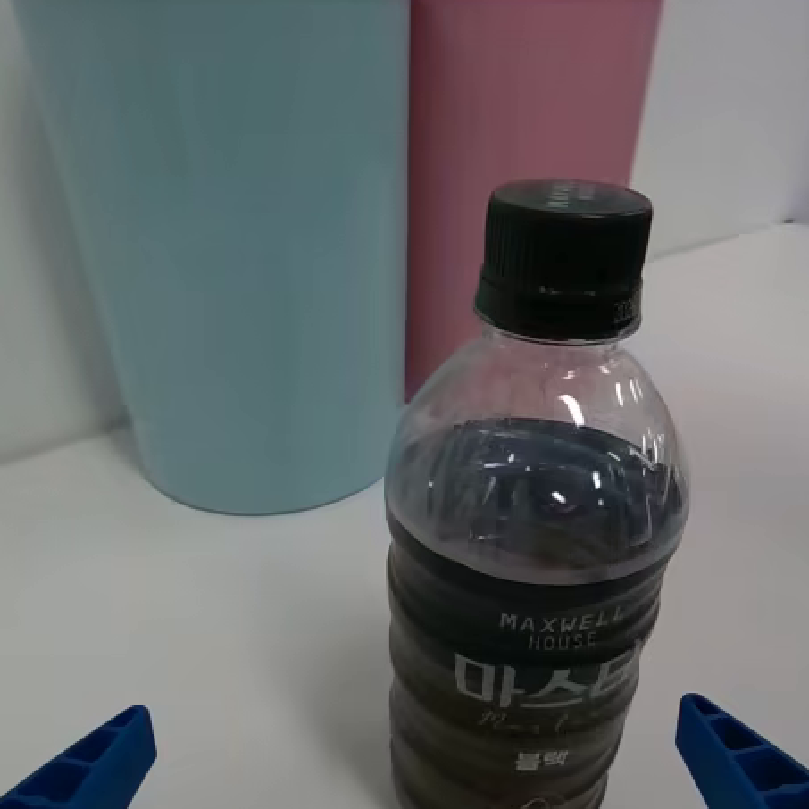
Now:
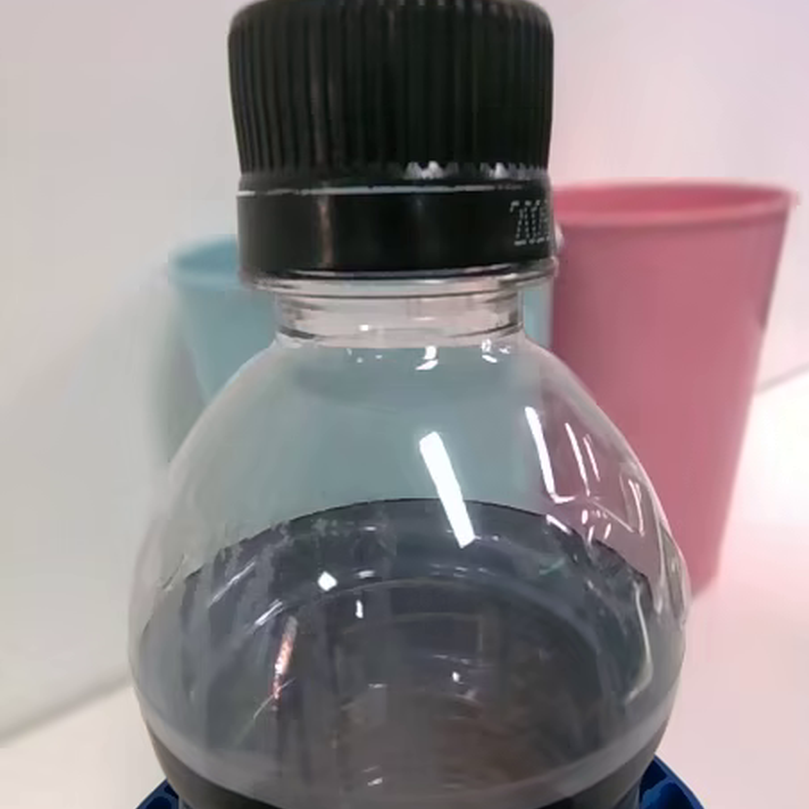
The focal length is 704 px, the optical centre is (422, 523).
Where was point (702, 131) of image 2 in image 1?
out of view
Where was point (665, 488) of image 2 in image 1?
hidden
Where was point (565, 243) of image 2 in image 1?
[433, 0]
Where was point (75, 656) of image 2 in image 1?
out of view
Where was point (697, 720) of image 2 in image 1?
hidden
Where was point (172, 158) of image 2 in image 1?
out of view
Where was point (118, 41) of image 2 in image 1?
out of view
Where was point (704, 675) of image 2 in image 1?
hidden
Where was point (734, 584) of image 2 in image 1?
hidden
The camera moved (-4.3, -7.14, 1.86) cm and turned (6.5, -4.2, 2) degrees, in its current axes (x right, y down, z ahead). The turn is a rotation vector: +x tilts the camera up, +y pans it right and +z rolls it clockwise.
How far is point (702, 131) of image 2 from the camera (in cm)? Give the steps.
Same point in image 1: out of view, so can't triangulate
Depth by eye ≈ 50.3 cm
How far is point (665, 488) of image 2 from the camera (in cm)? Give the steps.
Same point in image 1: hidden, so can't triangulate
Depth by eye ≈ 37.6 cm
